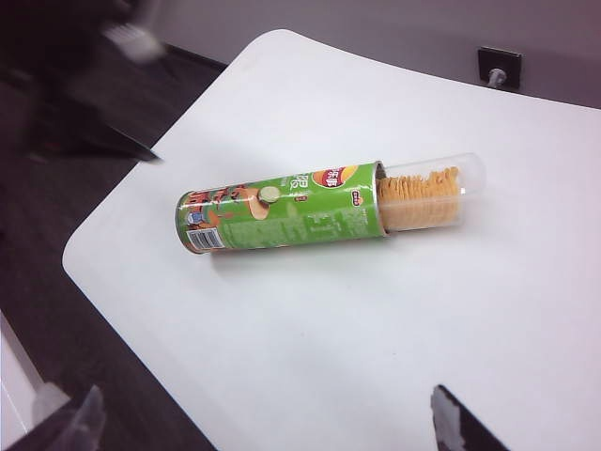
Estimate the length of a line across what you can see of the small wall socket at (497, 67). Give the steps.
True size ≈ 8.5 cm
Opposite edges: (479, 66), (520, 69)
Size in pixels = √((520 - 479)² + (69 - 66)²) = 41 px
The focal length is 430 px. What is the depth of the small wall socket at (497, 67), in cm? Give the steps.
Depth = focal length × true size / size in pixels = 430 × 8.5 / 41 = 89.1 cm
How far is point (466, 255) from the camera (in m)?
0.373
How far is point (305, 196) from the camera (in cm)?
38.7
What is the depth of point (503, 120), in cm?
43.3
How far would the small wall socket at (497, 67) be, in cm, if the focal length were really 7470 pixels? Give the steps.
Depth = focal length × true size / size in pixels = 7470 × 8.5 / 41 = 1548.7 cm
